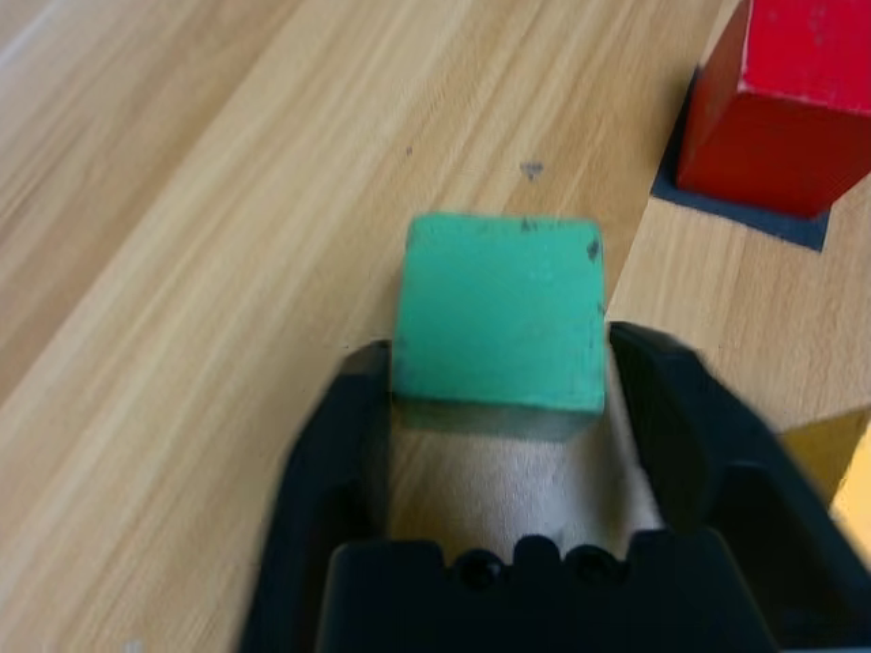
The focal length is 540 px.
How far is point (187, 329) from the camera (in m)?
0.157
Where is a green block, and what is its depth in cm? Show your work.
Location: (500, 325)
Edge pixels: (400, 302), (603, 320)
Apparent size = sqrt((603 - 400)^2 + (320 - 302)^2) = 204 px
Physical size ≈ 4.3 cm
Distance = focal length * physical size / apparent size = 540 * 4.3 / 204 = 11.4 cm
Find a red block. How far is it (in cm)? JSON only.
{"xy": [779, 125], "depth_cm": 13.6}
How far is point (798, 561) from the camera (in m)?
0.071
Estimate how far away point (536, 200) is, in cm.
16.8
